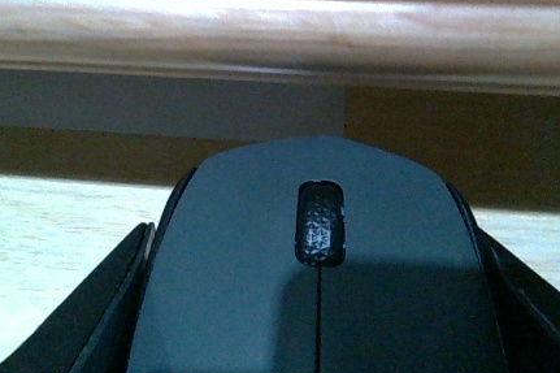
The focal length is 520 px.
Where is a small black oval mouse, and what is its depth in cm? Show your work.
Position in the image: (317, 295)
Edge pixels: (147, 282), (485, 282)
Size in pixels = 485 - 147 = 338 px
Actual size ~ 5.5 cm
Depth = focal length * actual size / size in pixels = 520 * 5.5 / 338 = 8.5 cm
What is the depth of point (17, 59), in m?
0.101
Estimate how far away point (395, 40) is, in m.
0.085
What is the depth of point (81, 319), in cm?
7.3
